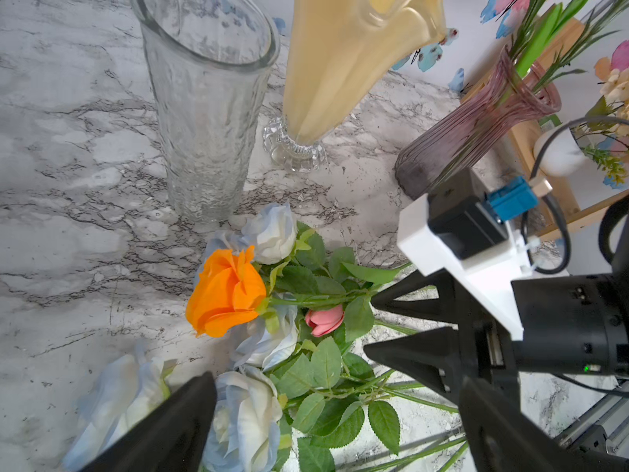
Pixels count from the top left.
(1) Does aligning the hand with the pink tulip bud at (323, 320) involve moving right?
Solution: No.
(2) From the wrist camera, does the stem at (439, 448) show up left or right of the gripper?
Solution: Right.
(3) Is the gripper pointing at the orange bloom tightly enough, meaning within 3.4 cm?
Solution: No.
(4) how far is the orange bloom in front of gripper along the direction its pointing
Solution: 7.4 cm.
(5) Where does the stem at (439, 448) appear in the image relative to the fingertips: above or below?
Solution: Below.
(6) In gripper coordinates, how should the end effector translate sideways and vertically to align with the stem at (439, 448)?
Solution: Right: 12.2 cm / down: 26.1 cm.
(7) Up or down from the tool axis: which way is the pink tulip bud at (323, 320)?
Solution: Down.
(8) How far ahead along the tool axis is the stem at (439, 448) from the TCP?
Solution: 11.5 cm.
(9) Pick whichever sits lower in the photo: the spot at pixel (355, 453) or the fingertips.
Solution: The spot at pixel (355, 453).
